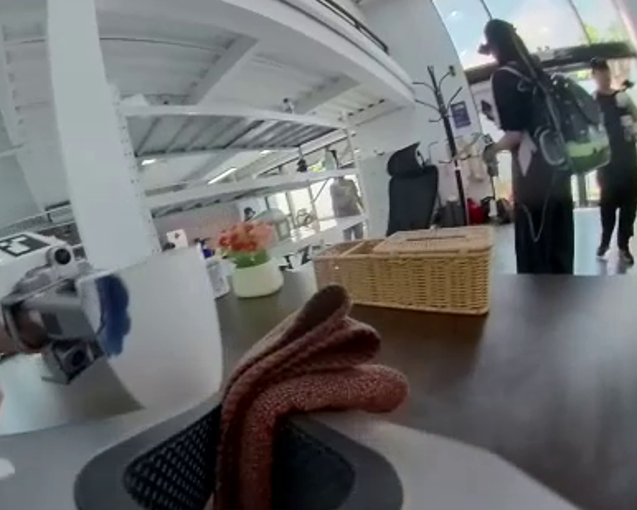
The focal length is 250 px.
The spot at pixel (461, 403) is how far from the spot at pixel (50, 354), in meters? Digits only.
0.404
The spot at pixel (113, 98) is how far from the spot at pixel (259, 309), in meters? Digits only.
1.022
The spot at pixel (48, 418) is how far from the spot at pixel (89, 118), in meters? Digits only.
0.972
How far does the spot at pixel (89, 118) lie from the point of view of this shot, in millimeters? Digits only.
601
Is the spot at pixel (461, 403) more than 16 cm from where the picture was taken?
Yep
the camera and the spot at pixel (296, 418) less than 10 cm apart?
Yep
